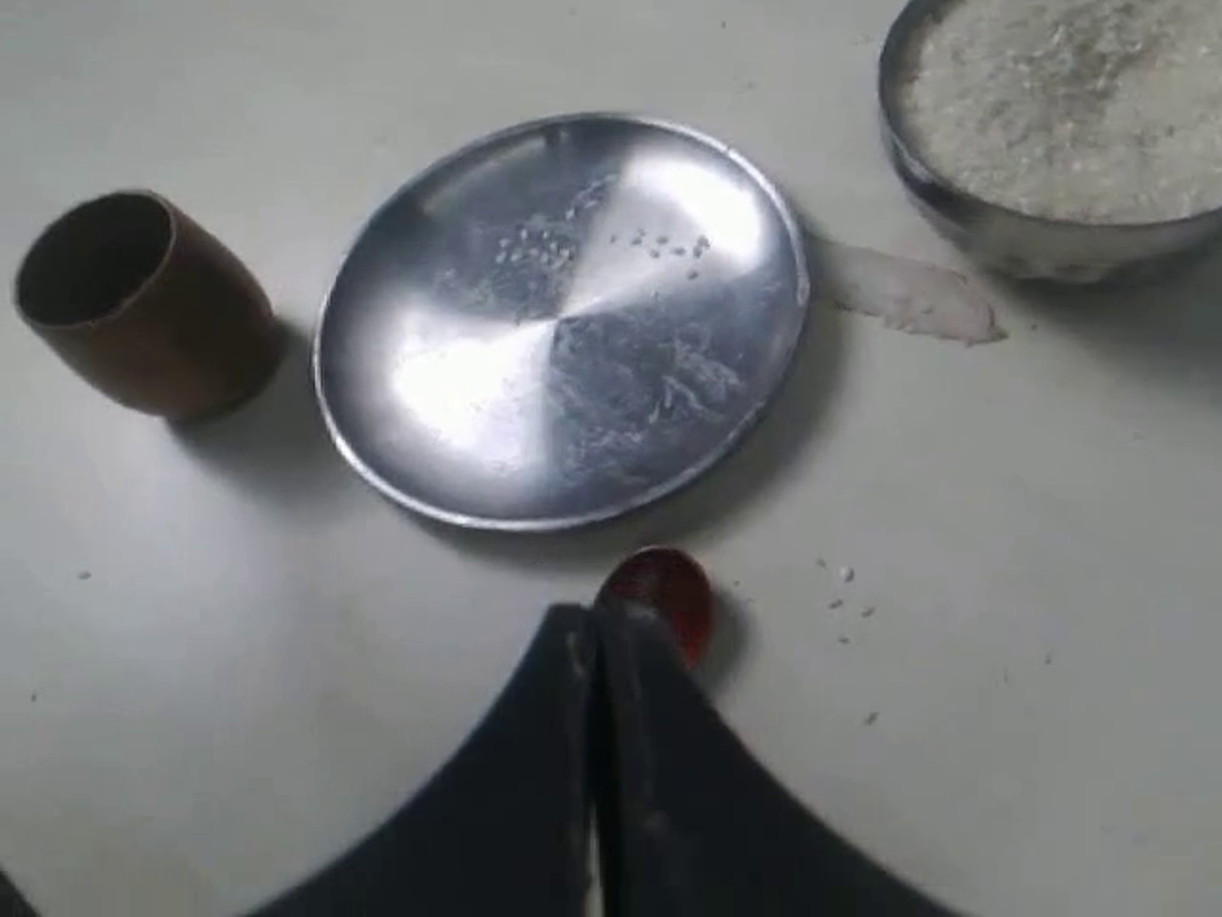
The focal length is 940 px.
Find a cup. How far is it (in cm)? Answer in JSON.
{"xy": [210, 354], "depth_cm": 35.8}
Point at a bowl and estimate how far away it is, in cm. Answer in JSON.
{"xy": [1012, 243], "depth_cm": 29.6}
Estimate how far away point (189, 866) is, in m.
0.31
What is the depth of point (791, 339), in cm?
34.2
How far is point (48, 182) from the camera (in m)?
0.51
